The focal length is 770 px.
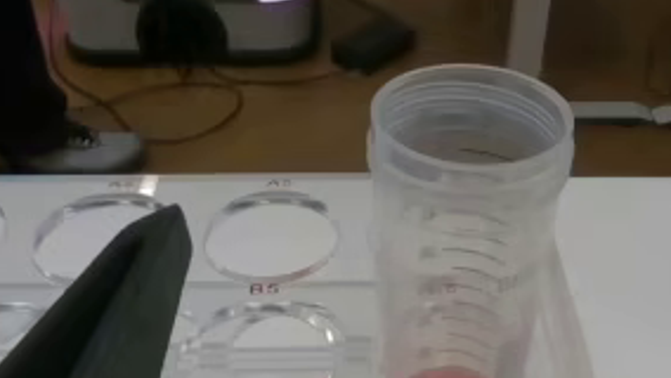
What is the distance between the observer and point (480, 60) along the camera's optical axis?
6.207ft

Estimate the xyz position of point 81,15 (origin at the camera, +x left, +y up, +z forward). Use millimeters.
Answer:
(561, 384, 1839)

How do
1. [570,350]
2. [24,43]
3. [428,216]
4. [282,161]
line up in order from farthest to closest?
[282,161], [24,43], [570,350], [428,216]

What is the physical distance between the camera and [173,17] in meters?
1.795

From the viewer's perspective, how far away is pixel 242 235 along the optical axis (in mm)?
275

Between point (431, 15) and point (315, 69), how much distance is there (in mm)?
427

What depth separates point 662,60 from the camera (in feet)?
6.156

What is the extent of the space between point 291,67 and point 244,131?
28.3 centimetres

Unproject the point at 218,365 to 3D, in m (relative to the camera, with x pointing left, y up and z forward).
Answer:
(0.032, -0.049, 0.211)

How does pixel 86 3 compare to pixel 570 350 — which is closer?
pixel 570 350

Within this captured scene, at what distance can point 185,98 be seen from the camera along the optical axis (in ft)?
5.764

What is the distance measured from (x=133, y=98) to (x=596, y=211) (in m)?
1.600

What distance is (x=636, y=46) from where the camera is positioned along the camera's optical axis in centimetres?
193.8

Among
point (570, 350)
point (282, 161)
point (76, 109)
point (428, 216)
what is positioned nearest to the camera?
point (428, 216)

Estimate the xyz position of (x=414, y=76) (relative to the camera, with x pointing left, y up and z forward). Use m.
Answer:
(-0.012, 0.016, 0.114)

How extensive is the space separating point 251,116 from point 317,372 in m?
1.510

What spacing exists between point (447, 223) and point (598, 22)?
212.0 cm

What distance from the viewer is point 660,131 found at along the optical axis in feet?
5.286

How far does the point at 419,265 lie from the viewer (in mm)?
117

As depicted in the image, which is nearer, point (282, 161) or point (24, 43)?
point (24, 43)

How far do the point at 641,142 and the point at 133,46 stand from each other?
1.172 meters

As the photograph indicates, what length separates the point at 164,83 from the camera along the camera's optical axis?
1817 mm

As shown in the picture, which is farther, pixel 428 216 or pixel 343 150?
pixel 343 150
